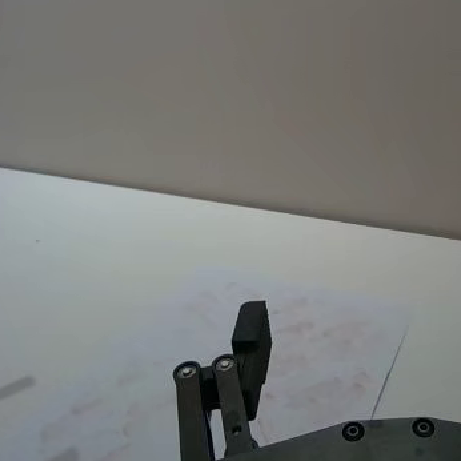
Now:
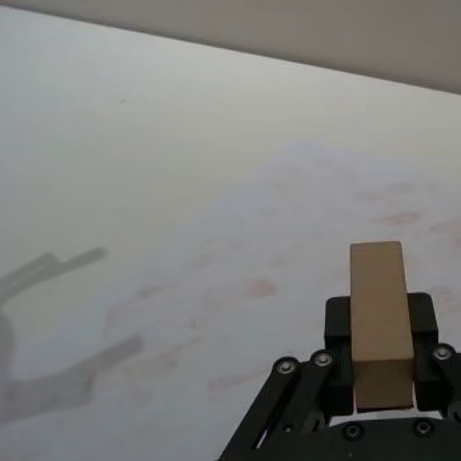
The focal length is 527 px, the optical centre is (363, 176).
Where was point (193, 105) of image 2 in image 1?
[108, 241]
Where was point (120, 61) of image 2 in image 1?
[31, 203]
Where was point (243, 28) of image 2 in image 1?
[152, 171]
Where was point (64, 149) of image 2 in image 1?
out of view
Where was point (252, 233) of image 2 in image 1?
[171, 350]
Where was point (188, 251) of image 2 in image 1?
[114, 370]
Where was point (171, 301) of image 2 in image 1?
[101, 415]
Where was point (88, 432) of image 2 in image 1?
out of view
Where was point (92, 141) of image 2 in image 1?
[9, 280]
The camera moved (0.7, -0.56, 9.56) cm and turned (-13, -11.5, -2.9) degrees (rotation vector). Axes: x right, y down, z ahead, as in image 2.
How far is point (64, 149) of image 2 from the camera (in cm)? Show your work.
Same point in image 1: out of view, so can't triangulate
Estimated depth ≈ 43.4 cm
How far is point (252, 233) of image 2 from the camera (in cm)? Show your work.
Same point in image 1: (171, 350)
Lens distortion: small
With the camera's turn undone = (171, 350) rotated by (13, 11.5, 2.9) degrees = (285, 213)
Disparity in x = 285 - 252 = 33 px
Pixels from centre = 285 - 363 = -78 px
Depth = (focal length · move right - pixels from centre · move ahead) / disparity = (527 · 0.7 - (-78) · 9.56) / 33 = (368.9 - (-745.68)) / 33 = 1114.58 / 33 = 33.8 cm
